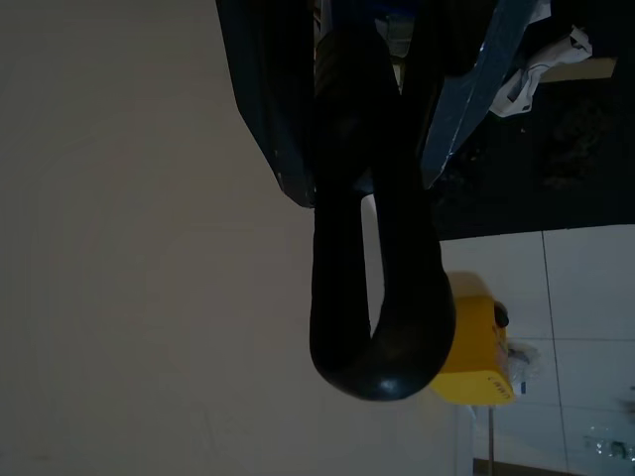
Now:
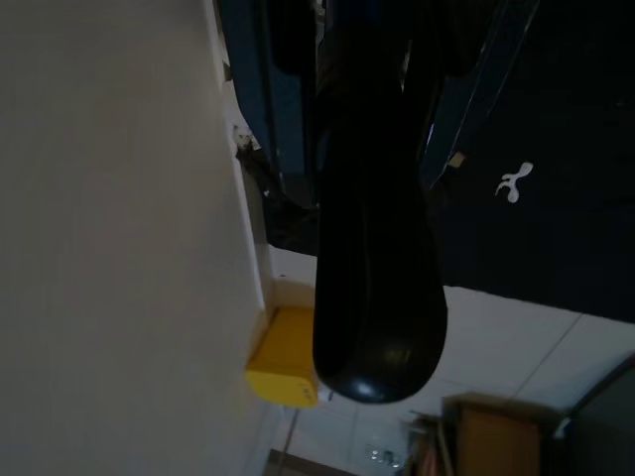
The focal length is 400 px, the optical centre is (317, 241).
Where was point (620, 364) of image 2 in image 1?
out of view
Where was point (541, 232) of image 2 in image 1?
out of view
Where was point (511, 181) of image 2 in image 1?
out of view
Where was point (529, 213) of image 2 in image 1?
out of view
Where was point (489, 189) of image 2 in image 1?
out of view
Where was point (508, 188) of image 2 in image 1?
out of view
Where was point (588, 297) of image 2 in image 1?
out of view
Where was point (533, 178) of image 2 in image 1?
out of view
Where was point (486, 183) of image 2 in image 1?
out of view
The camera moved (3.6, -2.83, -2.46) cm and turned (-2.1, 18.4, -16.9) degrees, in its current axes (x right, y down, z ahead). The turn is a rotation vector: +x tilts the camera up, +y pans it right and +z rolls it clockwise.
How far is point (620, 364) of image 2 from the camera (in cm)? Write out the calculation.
In image 1: out of view, so can't triangulate
Depth ~ 116.0 cm
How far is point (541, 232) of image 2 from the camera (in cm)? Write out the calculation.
In image 1: out of view, so can't triangulate
Depth ~ 91.8 cm
